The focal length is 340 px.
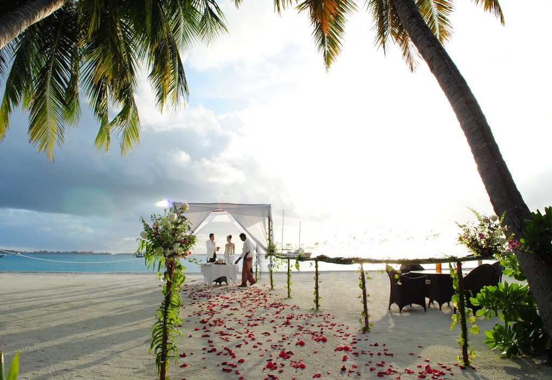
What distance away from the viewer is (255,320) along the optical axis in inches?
249

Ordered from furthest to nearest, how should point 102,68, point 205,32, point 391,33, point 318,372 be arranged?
1. point 205,32
2. point 391,33
3. point 102,68
4. point 318,372

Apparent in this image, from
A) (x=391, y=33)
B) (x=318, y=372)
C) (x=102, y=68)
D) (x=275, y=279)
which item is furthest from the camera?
(x=275, y=279)

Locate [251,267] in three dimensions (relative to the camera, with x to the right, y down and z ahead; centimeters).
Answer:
(-85, 268, 1179)

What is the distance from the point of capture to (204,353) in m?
4.40

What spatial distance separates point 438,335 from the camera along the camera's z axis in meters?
5.23

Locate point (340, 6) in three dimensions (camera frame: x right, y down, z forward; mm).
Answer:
(1185, -3376, 6250)

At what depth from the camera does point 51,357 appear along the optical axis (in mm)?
4117

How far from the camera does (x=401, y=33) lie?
681 cm

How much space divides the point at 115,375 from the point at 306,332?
2876 mm

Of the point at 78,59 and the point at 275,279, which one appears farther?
the point at 275,279

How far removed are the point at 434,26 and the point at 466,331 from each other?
597cm

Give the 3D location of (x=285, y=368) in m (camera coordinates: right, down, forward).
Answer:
(0.11, 2.02, 3.86)

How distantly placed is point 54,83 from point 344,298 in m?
8.27

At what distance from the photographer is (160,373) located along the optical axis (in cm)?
339

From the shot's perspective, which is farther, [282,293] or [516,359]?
[282,293]

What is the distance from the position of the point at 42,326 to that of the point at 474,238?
6.71 metres

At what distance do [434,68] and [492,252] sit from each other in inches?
92.0

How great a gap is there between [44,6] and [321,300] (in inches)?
313

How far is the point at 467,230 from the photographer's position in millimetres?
4043

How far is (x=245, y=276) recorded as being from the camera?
11.4m

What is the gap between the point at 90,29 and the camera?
5320 mm

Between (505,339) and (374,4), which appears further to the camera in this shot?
(374,4)
